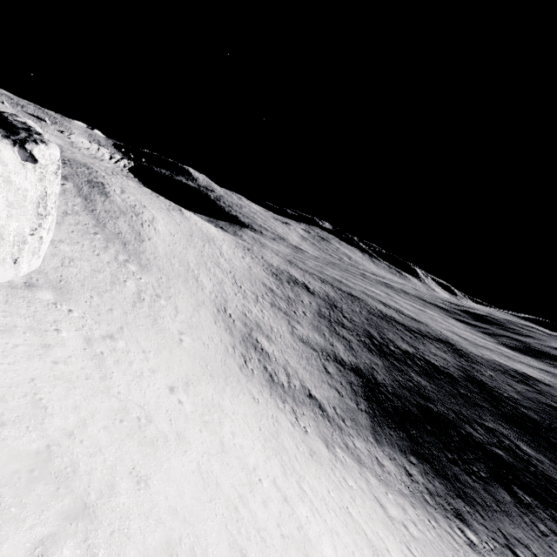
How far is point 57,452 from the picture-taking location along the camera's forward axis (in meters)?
8.06

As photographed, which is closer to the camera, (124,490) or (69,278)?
(124,490)

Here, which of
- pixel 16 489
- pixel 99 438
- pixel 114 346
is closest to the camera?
pixel 16 489

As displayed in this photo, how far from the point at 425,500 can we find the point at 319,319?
3274 centimetres

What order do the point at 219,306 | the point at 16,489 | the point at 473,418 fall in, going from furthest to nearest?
1. the point at 473,418
2. the point at 219,306
3. the point at 16,489

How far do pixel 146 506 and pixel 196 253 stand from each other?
127ft

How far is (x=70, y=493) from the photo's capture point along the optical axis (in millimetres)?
7238

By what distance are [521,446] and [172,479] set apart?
53.2 m

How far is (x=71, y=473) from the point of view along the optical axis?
7.78 meters

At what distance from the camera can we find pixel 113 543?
684cm

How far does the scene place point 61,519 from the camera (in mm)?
6559

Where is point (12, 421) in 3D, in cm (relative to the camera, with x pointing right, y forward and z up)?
(-761, 797, -410)

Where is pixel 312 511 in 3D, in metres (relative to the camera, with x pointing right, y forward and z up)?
(1.94, 16.09, -13.45)

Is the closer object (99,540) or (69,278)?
(99,540)

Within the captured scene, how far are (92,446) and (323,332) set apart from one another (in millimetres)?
45316

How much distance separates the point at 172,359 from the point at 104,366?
7.05 metres

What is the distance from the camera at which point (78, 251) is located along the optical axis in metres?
23.2

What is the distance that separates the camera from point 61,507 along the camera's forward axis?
6.79 m

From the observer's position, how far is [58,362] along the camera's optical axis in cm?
1185

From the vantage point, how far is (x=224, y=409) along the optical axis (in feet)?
66.5

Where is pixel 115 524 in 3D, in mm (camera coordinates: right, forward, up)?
(-4282, 7309, -6452)

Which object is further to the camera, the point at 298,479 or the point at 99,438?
the point at 298,479

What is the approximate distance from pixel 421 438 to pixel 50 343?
1646 inches
